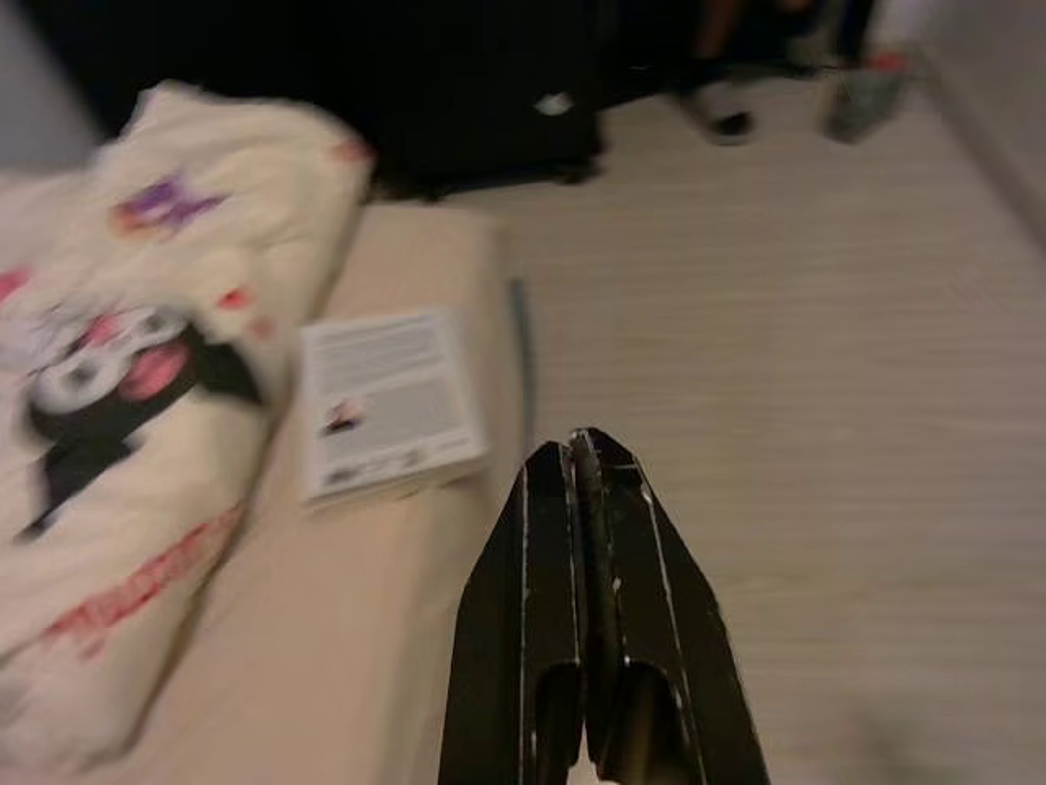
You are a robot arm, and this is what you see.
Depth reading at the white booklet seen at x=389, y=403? 573 mm
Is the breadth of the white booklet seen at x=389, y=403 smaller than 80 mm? No
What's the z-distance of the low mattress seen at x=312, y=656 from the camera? 435 mm
